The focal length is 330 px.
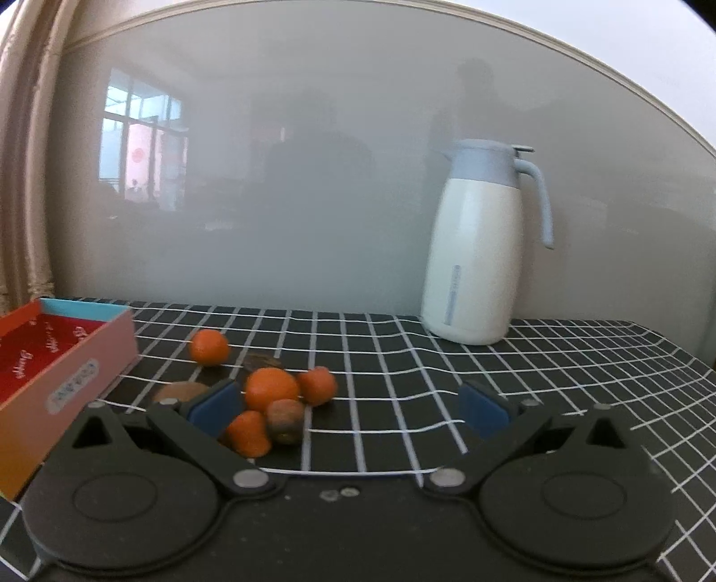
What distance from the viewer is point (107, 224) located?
0.46 meters

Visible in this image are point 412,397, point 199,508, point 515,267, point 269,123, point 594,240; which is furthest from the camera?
point 594,240

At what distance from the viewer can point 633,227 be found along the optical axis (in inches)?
20.00

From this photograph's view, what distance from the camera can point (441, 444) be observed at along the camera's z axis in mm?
235

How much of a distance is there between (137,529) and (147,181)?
564 millimetres

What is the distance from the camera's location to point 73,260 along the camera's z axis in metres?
0.47

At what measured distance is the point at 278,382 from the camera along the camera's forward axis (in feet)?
0.81

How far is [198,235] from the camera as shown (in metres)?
0.48

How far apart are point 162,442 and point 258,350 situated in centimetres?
29.9

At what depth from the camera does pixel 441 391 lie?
0.30 m

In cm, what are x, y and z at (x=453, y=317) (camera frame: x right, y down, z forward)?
(12.8, 1.4, 41.0)

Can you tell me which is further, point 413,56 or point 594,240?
point 594,240

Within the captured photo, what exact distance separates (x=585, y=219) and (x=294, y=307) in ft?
1.82

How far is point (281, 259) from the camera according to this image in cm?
49.8

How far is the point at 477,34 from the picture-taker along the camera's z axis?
398 mm

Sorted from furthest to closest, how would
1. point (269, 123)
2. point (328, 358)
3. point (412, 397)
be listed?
1. point (269, 123)
2. point (328, 358)
3. point (412, 397)

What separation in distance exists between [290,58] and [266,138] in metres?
0.14

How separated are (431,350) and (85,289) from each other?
618 mm

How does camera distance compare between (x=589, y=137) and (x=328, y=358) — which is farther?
(x=589, y=137)

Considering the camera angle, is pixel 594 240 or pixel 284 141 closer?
pixel 284 141

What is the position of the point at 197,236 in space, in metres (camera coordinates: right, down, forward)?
(-0.243, -0.110, 0.480)

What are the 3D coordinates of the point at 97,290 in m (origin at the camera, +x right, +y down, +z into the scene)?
(-0.474, -0.030, 0.491)

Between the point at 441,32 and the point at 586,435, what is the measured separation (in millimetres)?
597
